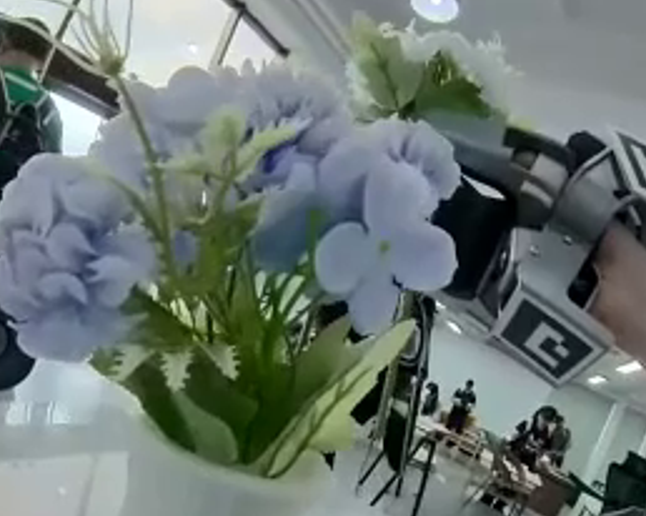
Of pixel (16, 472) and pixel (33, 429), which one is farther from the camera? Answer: pixel (33, 429)
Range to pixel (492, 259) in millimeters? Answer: about 236 millimeters
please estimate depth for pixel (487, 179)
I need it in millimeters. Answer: about 242 millimeters
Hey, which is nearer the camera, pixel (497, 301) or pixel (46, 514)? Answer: pixel (497, 301)
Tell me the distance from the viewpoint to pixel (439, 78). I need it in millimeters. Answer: about 263 millimeters
